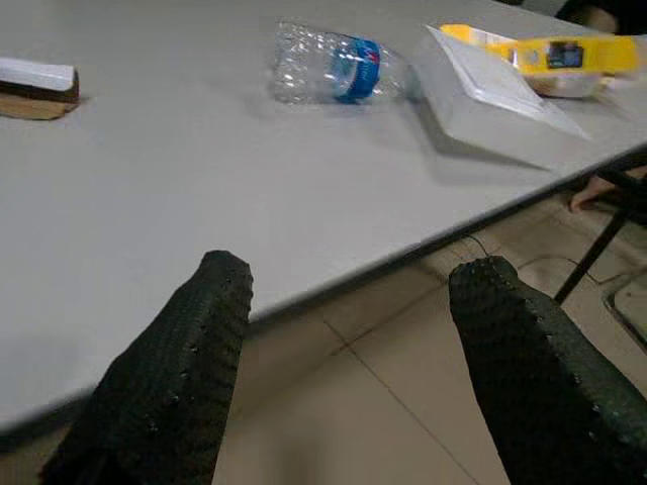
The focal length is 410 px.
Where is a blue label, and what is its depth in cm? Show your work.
Location: (367, 51)
Edges: (335, 70), (378, 70)
Span in pixels = 378 - 335 = 43 px
Physical span ~ 3.7 cm
Depth = focal length * physical span / span in pixels = 410 * 3.7 / 43 = 35.3 cm
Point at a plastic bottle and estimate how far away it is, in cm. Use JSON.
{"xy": [319, 66], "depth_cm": 33.1}
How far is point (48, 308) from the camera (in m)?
0.158
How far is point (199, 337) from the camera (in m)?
0.067
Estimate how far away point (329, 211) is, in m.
0.235
